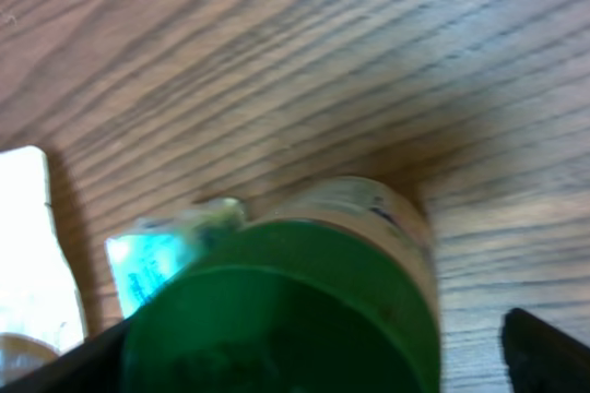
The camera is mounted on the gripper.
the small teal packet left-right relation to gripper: Left
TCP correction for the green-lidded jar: Left 0 inches, up 1 inch
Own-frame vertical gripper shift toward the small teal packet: Up
